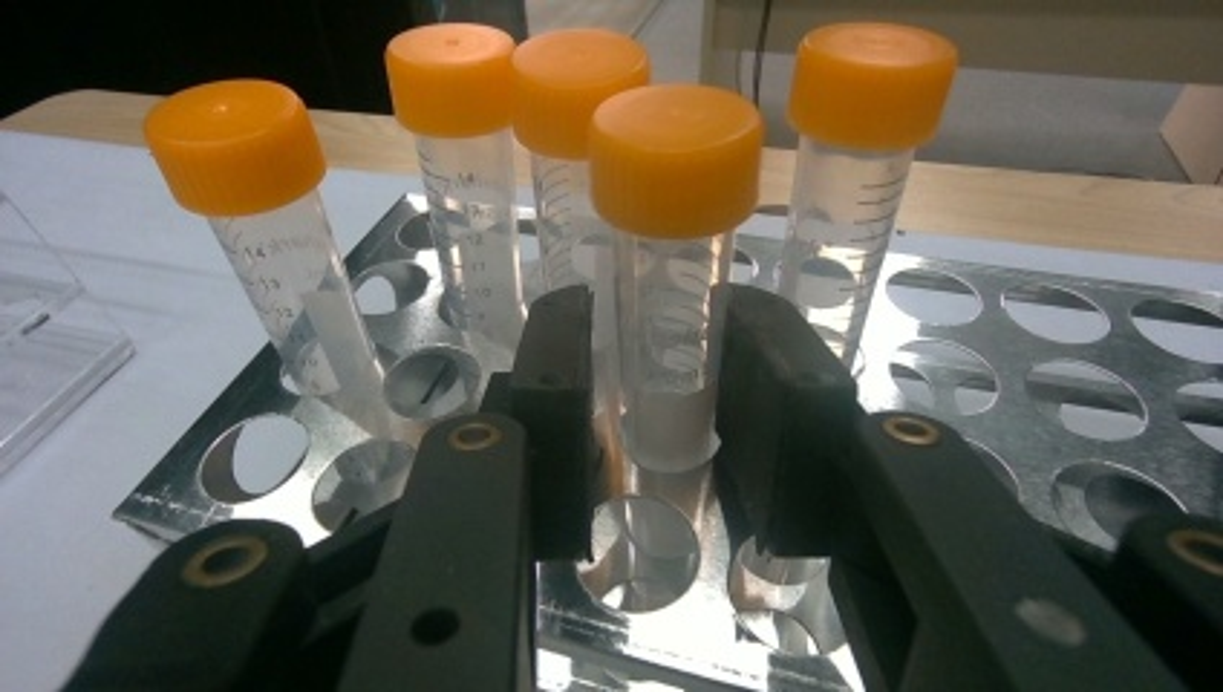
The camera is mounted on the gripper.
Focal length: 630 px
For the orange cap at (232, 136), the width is 1.9 centimetres.
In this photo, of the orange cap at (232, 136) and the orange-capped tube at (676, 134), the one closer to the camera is the orange-capped tube.
